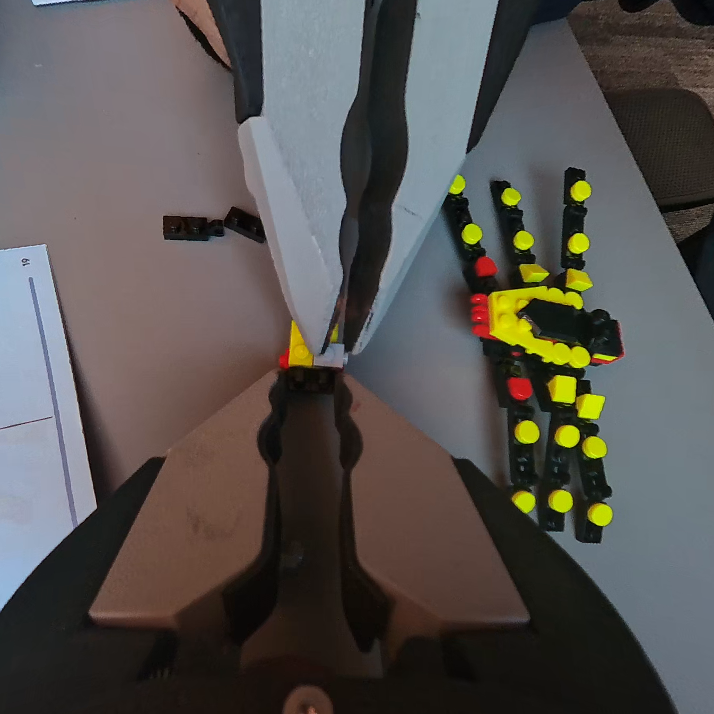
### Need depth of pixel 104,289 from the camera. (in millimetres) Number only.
146

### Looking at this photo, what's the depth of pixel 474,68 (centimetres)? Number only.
12.8

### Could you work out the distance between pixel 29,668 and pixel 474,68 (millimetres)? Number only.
158

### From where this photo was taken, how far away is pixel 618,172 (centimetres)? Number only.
25.5

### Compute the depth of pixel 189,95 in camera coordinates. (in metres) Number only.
0.189

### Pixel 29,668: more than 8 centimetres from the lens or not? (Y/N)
N

